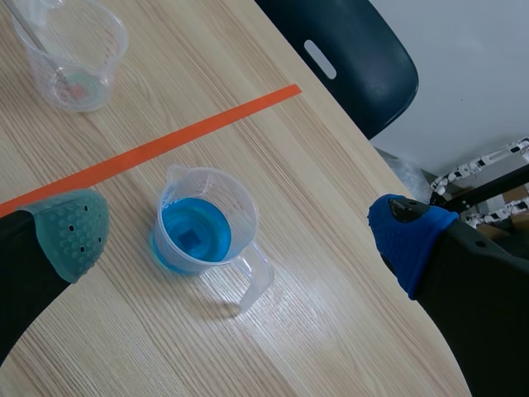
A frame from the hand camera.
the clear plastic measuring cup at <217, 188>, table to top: 8.6 centimetres
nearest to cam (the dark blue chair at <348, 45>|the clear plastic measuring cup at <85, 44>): The clear plastic measuring cup
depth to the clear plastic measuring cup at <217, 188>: 32.6 centimetres
